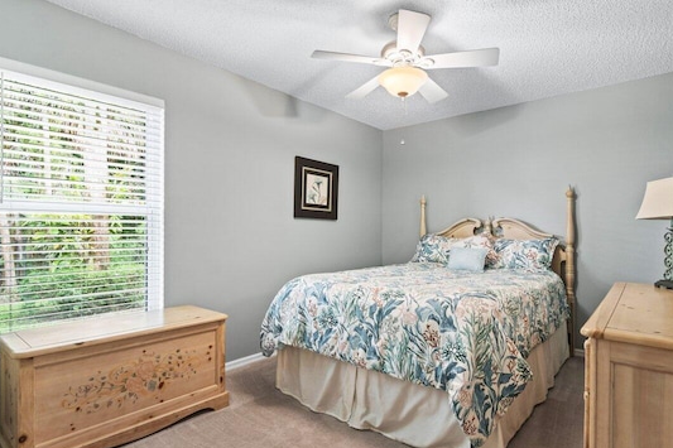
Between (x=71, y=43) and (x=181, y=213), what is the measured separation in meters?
1.23

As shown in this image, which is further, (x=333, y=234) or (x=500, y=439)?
(x=333, y=234)

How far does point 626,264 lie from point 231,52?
371 cm

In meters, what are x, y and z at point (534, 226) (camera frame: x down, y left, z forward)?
(0.03, -1.98, 3.75)

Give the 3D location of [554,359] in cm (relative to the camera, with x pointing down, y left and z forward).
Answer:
(106, -171, 289)

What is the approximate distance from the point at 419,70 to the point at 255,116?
1.64 meters

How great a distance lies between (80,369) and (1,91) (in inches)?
62.4

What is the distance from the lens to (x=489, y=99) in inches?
149

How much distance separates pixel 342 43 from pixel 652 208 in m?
2.21

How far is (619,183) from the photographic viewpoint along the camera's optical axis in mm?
3309

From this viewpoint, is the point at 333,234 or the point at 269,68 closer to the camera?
the point at 269,68

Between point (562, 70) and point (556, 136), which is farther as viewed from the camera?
point (556, 136)

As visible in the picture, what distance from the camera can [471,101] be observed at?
3.88 meters

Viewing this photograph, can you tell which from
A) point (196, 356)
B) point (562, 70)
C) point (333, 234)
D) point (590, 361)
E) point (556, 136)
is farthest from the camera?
point (333, 234)

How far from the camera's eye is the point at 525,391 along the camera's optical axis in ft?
7.31

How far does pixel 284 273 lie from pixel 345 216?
1105 millimetres

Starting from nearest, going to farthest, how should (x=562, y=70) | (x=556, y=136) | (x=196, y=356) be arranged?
(x=196, y=356), (x=562, y=70), (x=556, y=136)

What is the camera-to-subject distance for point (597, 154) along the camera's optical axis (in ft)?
11.3

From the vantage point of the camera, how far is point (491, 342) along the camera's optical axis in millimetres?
1873

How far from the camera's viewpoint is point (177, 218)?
297cm

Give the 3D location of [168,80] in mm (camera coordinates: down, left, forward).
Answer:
(-1060, 1234, 2953)

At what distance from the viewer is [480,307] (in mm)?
1940

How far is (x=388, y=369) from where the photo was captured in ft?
6.86
